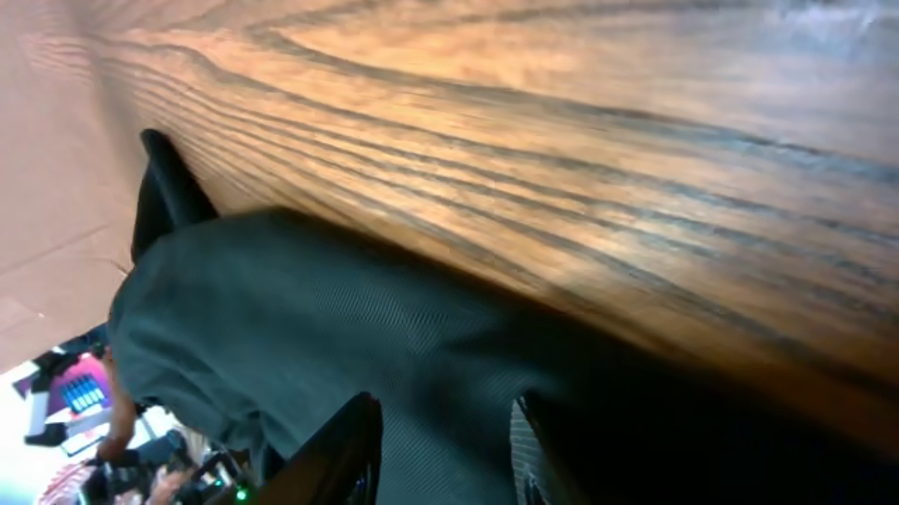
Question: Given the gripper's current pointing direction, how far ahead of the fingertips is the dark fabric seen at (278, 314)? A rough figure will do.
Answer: 4cm.

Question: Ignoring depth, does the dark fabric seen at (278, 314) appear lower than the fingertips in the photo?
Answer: No.

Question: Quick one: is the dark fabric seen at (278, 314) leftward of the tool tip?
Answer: yes

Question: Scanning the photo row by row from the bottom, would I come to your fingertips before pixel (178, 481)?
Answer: No.

